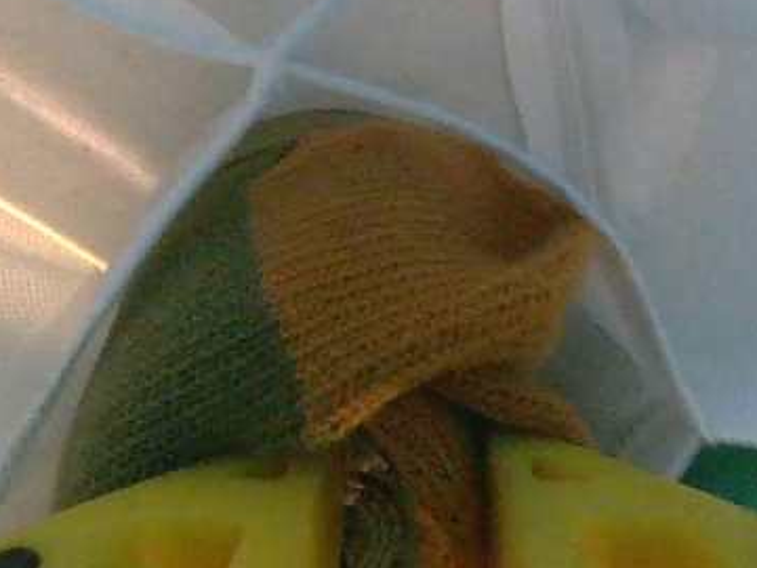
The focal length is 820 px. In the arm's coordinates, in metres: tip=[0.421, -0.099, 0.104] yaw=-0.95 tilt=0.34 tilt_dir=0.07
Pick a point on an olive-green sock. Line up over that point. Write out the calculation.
Olive-green sock: at (356, 293)
Spot straight below the gripper: (408, 468)
Error right in the picture ~ -0.006 m
Error up in the picture ~ 0.023 m
Picture right, in the arm's axes = (cos(yaw), sin(yaw)) = (cos(-0.95), sin(-0.95)) = (0.582, -0.813)
Picture up, in the arm's axes = (-sin(yaw), cos(yaw)) = (0.813, 0.582)
Move = error right * picture right + error up * picture up = -0.006 * (0.582, -0.813) + 0.023 * (0.813, 0.582) = (0.015, 0.018) m
New position = tip + move = (0.421, -0.099) + (0.015, 0.018) = (0.436, -0.081) m
Length of the move = sqrt(0.015**2 + 0.018**2) = 0.023 m
Lined up already (within 0.02 m)? 0.023 >= 0.02, so no
